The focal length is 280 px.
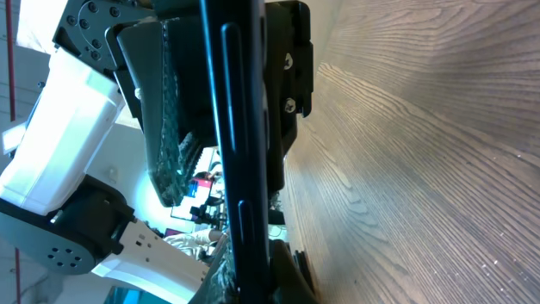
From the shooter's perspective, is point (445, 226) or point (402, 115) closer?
point (445, 226)

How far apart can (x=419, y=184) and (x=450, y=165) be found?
0.144ft

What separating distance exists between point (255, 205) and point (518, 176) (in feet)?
0.86

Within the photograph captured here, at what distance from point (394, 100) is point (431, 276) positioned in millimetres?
244

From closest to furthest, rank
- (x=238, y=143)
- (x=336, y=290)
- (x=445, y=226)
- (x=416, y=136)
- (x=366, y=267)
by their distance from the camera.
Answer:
1. (x=238, y=143)
2. (x=445, y=226)
3. (x=416, y=136)
4. (x=366, y=267)
5. (x=336, y=290)

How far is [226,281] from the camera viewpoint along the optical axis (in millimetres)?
64

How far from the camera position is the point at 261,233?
6.3 cm

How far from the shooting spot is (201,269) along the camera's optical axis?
15.79 inches

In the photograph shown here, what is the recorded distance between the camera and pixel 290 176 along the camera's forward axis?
0.81 metres

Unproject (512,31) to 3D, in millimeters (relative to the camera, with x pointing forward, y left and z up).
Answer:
(261, -226, 112)

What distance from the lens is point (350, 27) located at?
0.65 metres

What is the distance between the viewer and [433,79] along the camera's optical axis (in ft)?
1.14

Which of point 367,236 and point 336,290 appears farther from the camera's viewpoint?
point 336,290

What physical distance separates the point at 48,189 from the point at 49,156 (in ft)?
0.13

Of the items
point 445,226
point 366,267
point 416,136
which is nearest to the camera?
point 445,226

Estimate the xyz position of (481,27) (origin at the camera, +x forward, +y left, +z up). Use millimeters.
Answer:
(296, -223, 131)

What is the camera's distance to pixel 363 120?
1.606 ft

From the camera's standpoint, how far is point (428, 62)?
36.2 centimetres

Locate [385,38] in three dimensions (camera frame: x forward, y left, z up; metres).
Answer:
(0.485, -0.200, 0.198)

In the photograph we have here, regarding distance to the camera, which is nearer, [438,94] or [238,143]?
[238,143]

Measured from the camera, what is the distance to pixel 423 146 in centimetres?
33.6

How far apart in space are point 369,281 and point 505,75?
280 millimetres

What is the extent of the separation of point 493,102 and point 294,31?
0.23m
